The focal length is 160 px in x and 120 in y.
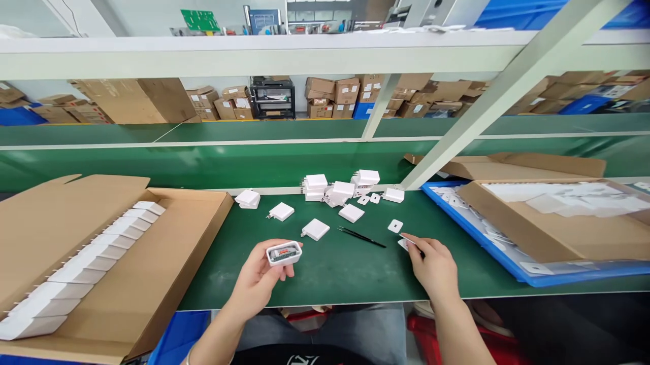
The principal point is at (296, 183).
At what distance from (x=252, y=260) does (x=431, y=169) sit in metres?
0.537

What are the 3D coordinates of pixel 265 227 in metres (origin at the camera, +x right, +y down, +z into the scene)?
(-0.086, 0.160, 0.445)

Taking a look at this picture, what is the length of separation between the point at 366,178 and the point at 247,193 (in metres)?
0.347

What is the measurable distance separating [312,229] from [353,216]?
0.128 metres

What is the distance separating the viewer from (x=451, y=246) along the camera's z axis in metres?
0.418

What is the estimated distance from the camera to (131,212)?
16.91 inches

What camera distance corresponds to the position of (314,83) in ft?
7.990

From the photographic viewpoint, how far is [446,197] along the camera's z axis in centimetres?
51.4

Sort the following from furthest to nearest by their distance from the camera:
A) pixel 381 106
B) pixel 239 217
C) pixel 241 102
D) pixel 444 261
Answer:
pixel 241 102, pixel 381 106, pixel 239 217, pixel 444 261

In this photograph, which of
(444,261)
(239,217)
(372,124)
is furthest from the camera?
(372,124)

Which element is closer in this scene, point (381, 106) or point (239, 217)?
point (239, 217)

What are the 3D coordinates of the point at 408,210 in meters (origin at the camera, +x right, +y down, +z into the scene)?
(0.344, 0.111, 0.495)

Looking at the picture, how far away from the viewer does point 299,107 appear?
10.256 feet

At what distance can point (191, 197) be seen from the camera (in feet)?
1.573

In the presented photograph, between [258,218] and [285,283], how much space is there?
211mm

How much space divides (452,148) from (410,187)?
0.669ft

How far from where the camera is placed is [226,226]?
0.444m

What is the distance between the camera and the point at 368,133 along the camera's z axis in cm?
80.4

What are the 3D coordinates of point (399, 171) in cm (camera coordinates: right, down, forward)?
(47.1, -7.2, 74.0)

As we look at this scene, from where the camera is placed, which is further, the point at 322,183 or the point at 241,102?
the point at 241,102

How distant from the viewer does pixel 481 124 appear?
0.335 m

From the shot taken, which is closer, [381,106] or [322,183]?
[322,183]

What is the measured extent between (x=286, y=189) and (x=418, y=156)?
1.794 ft
